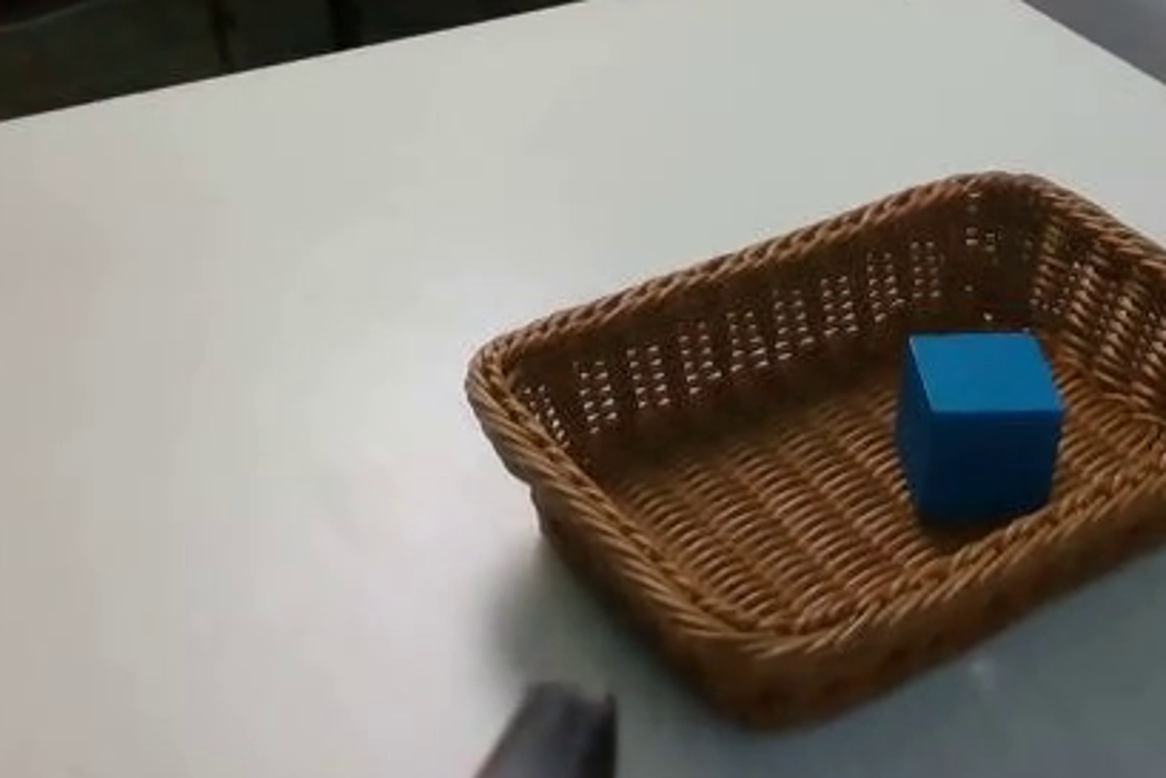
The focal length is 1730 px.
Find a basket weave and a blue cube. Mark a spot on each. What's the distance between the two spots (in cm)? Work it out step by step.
Basket weave: pixel (691, 423), depth: about 69.7 cm
Blue cube: pixel (982, 400), depth: about 63.6 cm
Offset in the image plane: about 10.7 cm
Depth offset = 69.7 - 63.6 = 6.1 cm
Straight-line distance = sqrt(offset in the image plane^2 + depth offset^2) = sqrt(10.7^2 + 6.1^2) = 12.3 cm
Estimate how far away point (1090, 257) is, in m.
0.740
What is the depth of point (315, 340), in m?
0.751
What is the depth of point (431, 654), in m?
0.608
